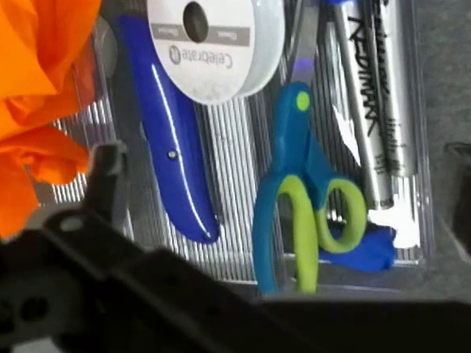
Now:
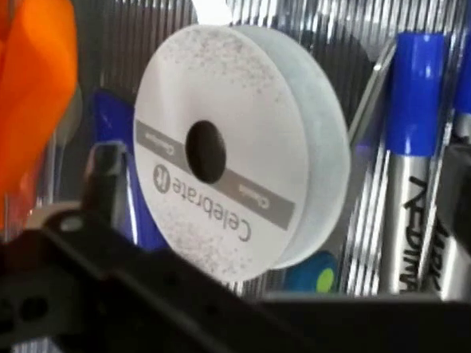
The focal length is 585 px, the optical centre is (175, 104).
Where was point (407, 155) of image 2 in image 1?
[342, 2]
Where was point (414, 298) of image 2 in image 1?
on the gripper
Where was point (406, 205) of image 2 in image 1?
[350, 38]
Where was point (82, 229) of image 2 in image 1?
on the gripper
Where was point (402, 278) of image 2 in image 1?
[363, 92]
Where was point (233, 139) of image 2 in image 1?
[208, 5]
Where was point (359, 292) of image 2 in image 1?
[336, 112]
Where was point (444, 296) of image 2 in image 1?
[392, 94]
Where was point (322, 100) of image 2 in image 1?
out of view
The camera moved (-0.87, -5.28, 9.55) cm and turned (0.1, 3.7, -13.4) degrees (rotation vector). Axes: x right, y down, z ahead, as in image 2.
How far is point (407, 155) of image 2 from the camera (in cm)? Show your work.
In image 1: (342, 2)
Lens distortion: small
Without the rotation = (342, 2) rotated by (-0.1, -3.7, 13.4) degrees = (321, 41)
Shift in y = 41 − 155 = -114 px
Pixels from centre = 41 − 104 = -63 px
Depth = (focal length × move down − pixels from centre × move ahead) / shift = (585 × (-5.28) − (-63) × 9.55) / (-114) = (-3088.8 − (-601.65)) / (-114) = -2487.15 / (-114) = 21.8 cm
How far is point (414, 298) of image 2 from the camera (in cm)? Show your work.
In image 1: it moves with the camera, so can't triangulate
Estimated depth ≈ 9.8 cm
